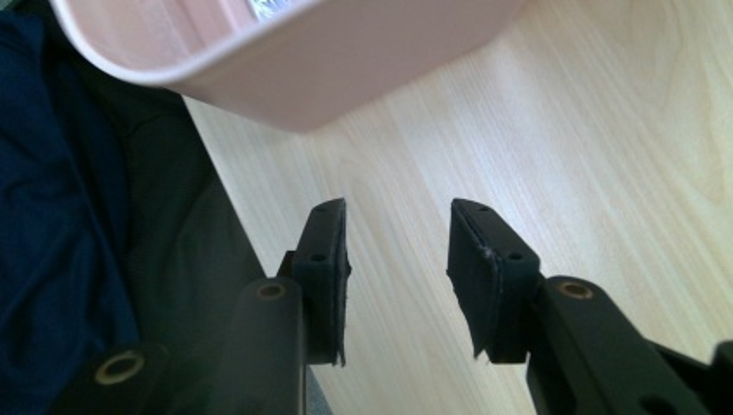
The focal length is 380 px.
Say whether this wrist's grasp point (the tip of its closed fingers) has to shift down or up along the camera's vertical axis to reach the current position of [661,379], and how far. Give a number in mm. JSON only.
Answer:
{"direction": "down", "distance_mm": 17}

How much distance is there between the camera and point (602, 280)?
203 millimetres

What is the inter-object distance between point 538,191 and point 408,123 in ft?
0.26

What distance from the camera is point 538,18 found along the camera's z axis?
0.650 feet

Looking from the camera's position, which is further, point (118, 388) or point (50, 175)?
point (50, 175)

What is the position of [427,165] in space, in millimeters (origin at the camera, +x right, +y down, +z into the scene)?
(35, -23, 211)

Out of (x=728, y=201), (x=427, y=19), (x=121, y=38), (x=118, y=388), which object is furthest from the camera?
(x=728, y=201)

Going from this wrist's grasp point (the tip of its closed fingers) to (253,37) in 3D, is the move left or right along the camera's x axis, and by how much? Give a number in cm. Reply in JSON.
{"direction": "left", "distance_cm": 3.6}

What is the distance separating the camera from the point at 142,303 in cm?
27.9

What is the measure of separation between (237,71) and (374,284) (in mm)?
148

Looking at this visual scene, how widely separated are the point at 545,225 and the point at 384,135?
102 mm

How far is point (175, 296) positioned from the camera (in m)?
0.28

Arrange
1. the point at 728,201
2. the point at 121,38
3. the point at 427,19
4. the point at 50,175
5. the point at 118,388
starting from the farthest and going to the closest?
the point at 50,175 → the point at 728,201 → the point at 427,19 → the point at 121,38 → the point at 118,388

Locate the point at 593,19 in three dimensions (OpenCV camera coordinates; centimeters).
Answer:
(11.9, -9.8, 19.5)

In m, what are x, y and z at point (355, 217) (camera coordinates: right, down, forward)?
(-0.006, 0.006, 0.218)

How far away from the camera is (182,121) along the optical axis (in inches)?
11.42

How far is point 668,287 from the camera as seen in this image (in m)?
0.20

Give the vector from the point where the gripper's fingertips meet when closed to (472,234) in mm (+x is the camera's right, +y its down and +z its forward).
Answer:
(16, 0, -26)

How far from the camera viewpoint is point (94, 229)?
10.66 inches

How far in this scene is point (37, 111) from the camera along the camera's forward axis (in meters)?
0.27

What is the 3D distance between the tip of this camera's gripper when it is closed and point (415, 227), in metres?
0.10

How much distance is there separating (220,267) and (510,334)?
25.3 centimetres

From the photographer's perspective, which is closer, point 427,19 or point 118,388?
point 118,388

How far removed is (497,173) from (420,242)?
0.06 metres

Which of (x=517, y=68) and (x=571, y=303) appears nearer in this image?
(x=571, y=303)

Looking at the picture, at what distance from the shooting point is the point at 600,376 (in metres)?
0.05

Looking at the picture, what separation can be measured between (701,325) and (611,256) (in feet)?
0.19
